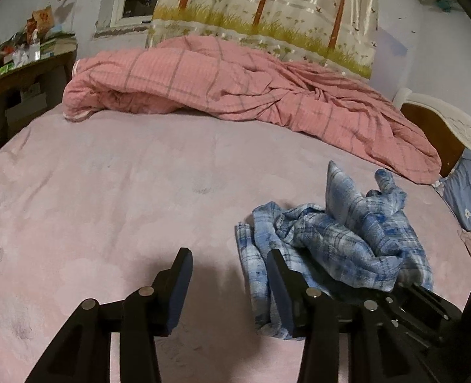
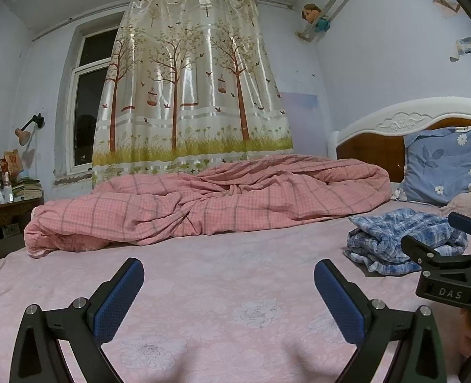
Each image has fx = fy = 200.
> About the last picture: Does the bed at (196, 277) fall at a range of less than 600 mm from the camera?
Yes
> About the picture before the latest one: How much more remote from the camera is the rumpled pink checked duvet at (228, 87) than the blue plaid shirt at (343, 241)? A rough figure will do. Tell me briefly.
Something like 391 mm.
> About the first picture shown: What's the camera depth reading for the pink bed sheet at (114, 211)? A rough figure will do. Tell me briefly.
I'd say 228 mm.
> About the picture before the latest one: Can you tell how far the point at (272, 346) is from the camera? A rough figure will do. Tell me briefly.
Somewhere near 148 mm.
